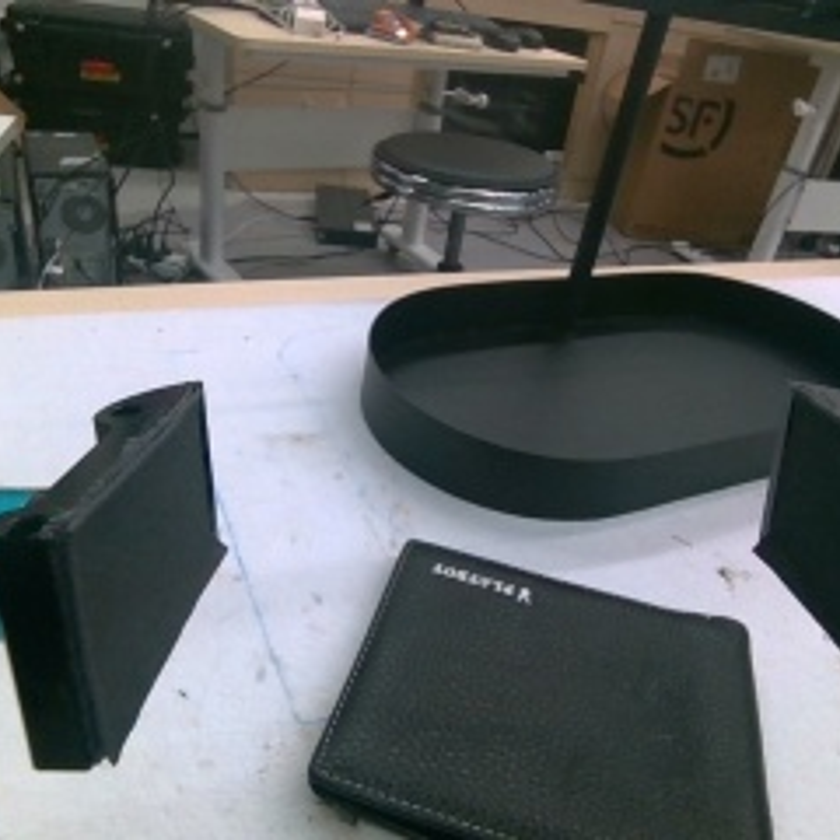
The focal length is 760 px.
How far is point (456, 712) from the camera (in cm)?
20.2
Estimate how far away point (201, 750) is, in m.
0.20
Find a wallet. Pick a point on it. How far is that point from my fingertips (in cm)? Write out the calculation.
Where the fingertips would meet: at (488, 470), depth ≈ 11.4 cm
Wallet: at (547, 712), depth ≈ 20.6 cm
Ahead = object depth - fingertip depth = 20.6 - 11.4 = 9.2 cm
Right of the fingertips ≈ 2.4 cm
Down from the fingertips ≈ 7.2 cm
Total distance = sqrt(ahead^2 + right^2 + down^2) = sqrt(9.2^2 + 2.4^2 + 7.2^2) = 11.9 cm
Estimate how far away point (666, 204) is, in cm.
257.5
